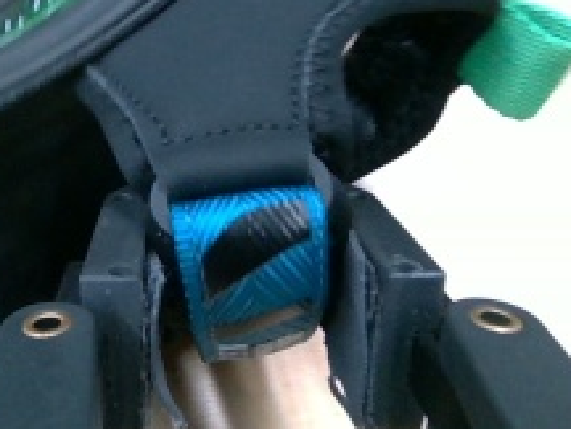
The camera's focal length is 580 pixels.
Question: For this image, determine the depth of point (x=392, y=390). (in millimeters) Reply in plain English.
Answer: 78 mm or so.

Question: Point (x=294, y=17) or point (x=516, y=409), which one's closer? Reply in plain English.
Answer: Point (x=516, y=409) is nearer the lens.

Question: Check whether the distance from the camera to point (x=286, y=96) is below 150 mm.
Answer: yes

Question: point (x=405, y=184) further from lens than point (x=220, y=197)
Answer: yes

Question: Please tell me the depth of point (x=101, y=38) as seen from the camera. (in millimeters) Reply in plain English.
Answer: 83 mm from the camera.

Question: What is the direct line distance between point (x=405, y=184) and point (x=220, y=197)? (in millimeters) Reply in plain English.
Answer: Roughly 89 mm in a straight line.

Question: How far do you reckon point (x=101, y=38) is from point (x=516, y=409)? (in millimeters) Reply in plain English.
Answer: It's about 71 mm.

